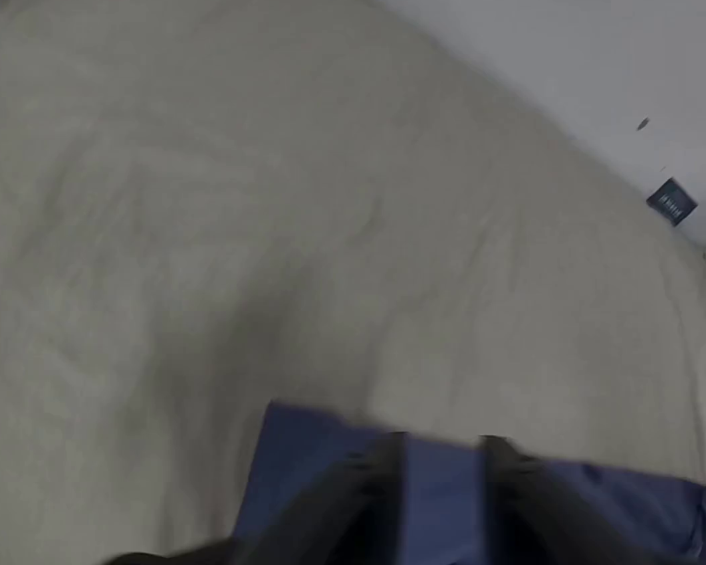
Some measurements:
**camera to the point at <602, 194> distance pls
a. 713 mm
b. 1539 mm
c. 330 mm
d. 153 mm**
a. 713 mm

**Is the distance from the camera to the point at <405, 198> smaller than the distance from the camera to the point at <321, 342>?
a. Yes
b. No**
b. No

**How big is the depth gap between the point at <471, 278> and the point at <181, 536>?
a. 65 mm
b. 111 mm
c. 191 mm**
c. 191 mm

